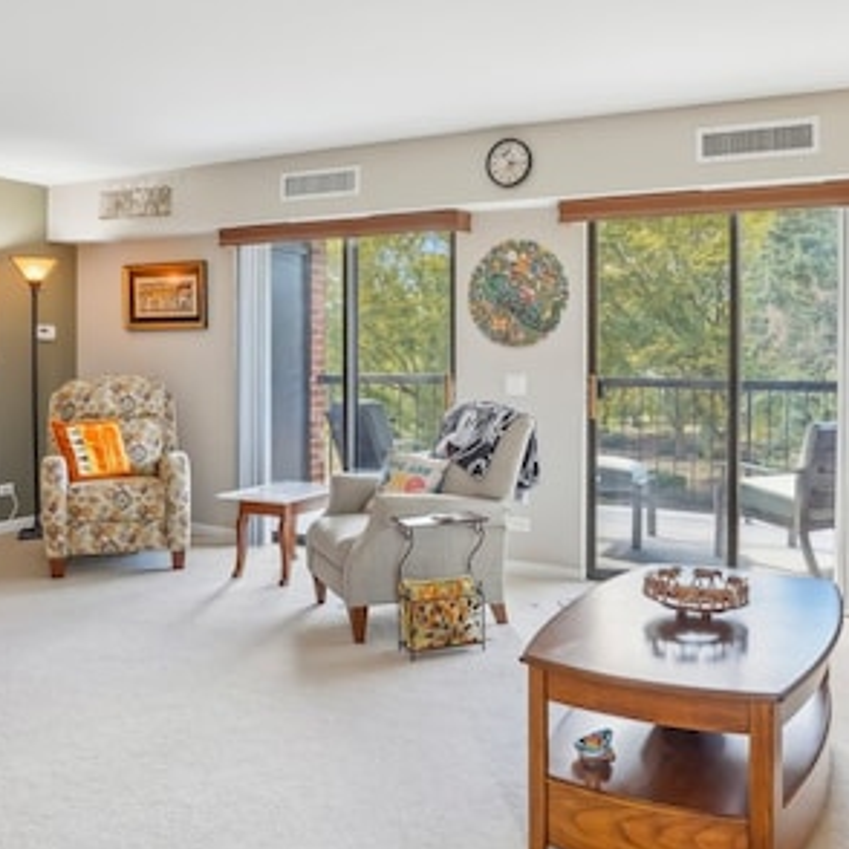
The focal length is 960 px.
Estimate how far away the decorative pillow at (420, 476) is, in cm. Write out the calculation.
Endpoints: (385, 472), (444, 477)
Real size ≈ 26.8 cm
Apparent size = √((444 - 385)² + (477 - 472)²) = 59 px
Distance from the camera = focal length × real size / apparent size = 960 × 26.8 / 59 = 436.1 cm
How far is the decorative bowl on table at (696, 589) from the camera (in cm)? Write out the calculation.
Endpoints: (643, 590), (750, 594)
Real size ≈ 29.8 cm
Apparent size = √((750 - 643)² + (594 - 590)²) = 107 px
Distance from the camera = focal length × real size / apparent size = 960 × 29.8 / 107 = 267.4 cm
